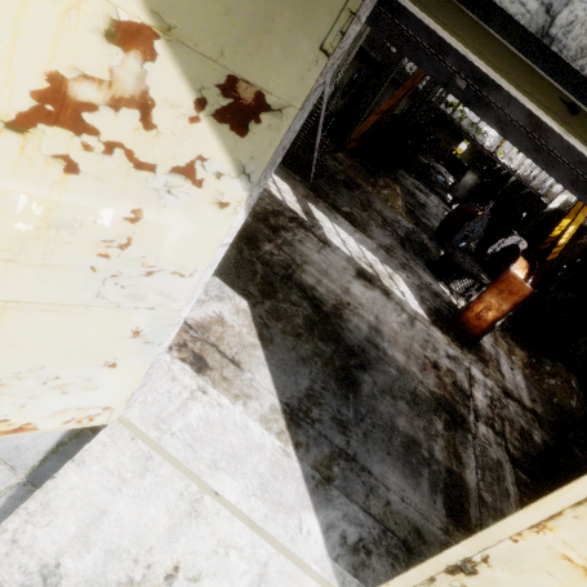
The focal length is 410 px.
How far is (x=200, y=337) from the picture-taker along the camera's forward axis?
211 inches

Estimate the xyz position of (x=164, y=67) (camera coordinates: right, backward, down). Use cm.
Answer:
(-56, -190, -98)

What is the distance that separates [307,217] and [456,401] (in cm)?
581

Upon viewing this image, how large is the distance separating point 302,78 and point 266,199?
8.10m

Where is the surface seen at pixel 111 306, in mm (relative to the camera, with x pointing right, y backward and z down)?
(-1199, -2765, 97)

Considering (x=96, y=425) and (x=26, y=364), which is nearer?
(x=26, y=364)

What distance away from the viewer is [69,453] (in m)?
3.83

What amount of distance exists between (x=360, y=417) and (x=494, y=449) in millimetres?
3392

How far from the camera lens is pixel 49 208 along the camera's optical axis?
2112 millimetres

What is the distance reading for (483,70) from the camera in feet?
7.48

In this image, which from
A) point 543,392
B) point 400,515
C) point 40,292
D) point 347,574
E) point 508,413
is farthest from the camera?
point 543,392

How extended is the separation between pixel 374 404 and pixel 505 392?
17.2 feet

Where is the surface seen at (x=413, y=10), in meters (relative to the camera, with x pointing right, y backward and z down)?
(0.63, -2.26, -1.47)

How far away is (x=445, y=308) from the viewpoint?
39.1 feet

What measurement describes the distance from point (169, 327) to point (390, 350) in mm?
5740

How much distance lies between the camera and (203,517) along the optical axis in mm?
3670

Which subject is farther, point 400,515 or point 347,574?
point 400,515

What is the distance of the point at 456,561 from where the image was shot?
3086mm

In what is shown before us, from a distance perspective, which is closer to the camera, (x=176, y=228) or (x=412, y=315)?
(x=176, y=228)

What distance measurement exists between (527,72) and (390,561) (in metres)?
4.67

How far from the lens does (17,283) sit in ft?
7.64

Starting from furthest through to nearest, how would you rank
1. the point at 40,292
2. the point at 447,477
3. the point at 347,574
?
the point at 447,477 → the point at 347,574 → the point at 40,292

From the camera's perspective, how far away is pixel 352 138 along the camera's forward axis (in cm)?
2030
